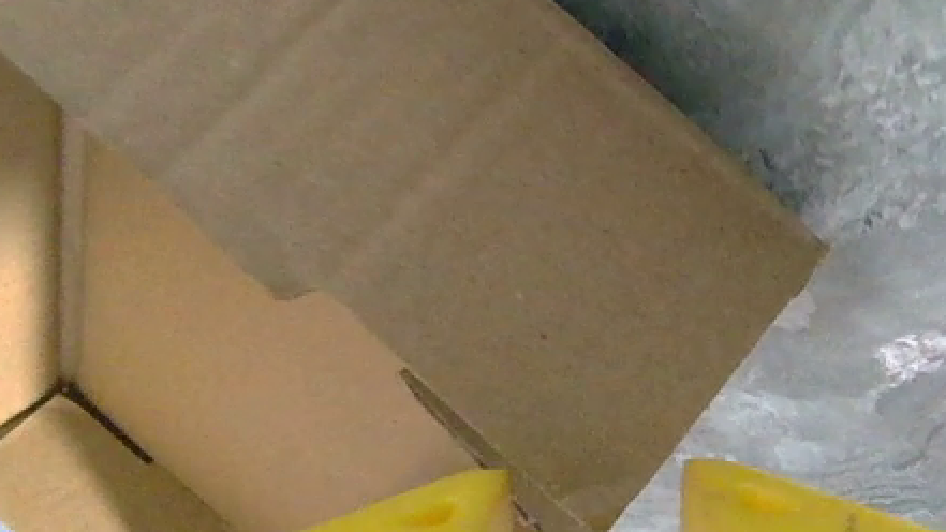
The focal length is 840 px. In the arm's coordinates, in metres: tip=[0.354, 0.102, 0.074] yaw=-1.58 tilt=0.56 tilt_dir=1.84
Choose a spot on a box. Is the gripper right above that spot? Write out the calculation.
Box: at (292, 224)
Where the gripper would land: (620, 470)
Offset right in the image ≈ -0.044 m
Offset up in the image ≈ 0.022 m
Image right, in the arm's axes = (cos(yaw), sin(yaw)) = (cos(-1.58), sin(-1.58)) = (-0.009, -1.000)
Image up, in the arm's axes = (-sin(yaw), cos(yaw)) = (1.000, -0.009)
Move = offset right * image right + offset up * image up = -0.044 * (-0.009, -1.000) + 0.022 * (1.000, -0.009) = (0.022, 0.044) m
Target = tip + move = (0.354, 0.102) + (0.022, 0.044) = (0.376, 0.146) m
Length of the move = sqrt(0.022^2 + 0.044^2) = 0.049 m
Lined up (within 0.02 m)? 0.049 >= 0.02, so no
